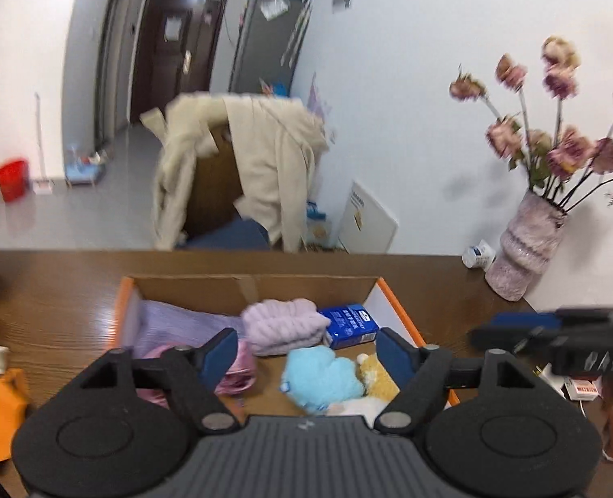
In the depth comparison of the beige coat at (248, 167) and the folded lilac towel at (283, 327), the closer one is the folded lilac towel.
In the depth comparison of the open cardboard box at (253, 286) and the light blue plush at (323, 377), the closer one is the light blue plush.
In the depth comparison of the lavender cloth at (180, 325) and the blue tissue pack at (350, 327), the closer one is the lavender cloth.
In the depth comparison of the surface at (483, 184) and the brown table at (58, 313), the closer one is the brown table at (58, 313).
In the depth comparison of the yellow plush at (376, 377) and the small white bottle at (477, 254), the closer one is the yellow plush.
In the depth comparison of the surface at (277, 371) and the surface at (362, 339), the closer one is the surface at (277, 371).
